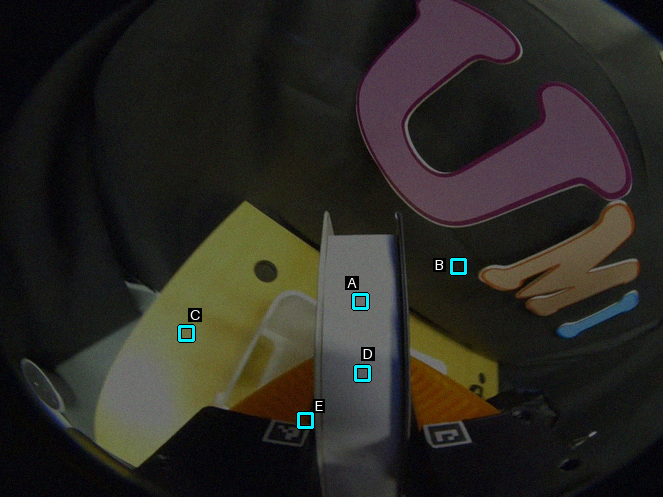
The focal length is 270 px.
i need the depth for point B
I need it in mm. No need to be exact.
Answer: 422
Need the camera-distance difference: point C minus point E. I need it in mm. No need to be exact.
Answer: 322
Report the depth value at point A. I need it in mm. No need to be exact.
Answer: 123
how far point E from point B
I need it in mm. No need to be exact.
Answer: 415
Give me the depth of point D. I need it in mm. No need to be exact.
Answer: 103
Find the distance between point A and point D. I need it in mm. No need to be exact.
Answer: 40
